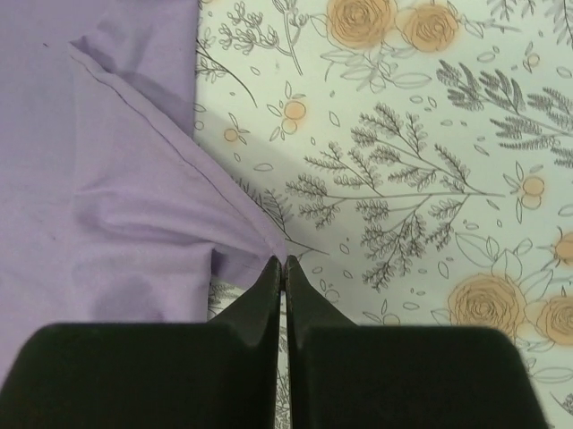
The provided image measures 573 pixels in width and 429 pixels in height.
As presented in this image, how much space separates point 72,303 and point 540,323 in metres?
0.287

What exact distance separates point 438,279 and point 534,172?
77 mm

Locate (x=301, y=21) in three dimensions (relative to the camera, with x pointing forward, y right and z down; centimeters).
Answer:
(20.8, 0.9, -11.7)

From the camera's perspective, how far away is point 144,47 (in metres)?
0.226

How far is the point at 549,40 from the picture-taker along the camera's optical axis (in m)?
0.184

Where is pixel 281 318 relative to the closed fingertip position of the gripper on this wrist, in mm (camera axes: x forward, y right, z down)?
(-66, 0, 5)

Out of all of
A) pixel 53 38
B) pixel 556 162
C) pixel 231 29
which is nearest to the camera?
pixel 556 162

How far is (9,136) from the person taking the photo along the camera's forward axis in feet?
0.805

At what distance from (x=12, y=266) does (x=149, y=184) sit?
4.94 inches

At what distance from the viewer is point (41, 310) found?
9.65 inches

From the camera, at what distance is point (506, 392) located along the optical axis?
1.17 inches

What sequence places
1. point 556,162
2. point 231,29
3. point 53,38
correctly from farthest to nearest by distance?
1. point 53,38
2. point 231,29
3. point 556,162

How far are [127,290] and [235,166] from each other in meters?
0.106

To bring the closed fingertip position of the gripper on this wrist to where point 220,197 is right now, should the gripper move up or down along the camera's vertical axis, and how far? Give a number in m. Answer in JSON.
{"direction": "up", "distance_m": 0.032}

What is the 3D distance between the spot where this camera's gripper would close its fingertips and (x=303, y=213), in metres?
0.066

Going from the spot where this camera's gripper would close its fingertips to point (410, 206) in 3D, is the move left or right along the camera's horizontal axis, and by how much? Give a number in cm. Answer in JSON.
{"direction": "right", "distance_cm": 7.2}

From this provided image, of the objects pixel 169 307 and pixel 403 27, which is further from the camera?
pixel 169 307

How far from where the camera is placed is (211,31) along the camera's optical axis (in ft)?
0.716

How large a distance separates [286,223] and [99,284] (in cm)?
13.0

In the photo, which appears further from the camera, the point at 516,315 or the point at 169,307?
the point at 169,307

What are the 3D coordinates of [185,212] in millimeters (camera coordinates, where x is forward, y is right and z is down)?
(218, -62, -4)

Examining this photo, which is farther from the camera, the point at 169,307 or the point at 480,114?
the point at 169,307

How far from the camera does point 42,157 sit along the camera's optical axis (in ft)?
0.789

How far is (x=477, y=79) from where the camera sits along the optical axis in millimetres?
191

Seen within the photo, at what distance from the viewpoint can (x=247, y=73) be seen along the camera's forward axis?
21.5 centimetres

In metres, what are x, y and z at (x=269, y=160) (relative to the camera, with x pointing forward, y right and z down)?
(0.214, -0.011, -0.035)

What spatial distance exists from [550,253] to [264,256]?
0.510 feet
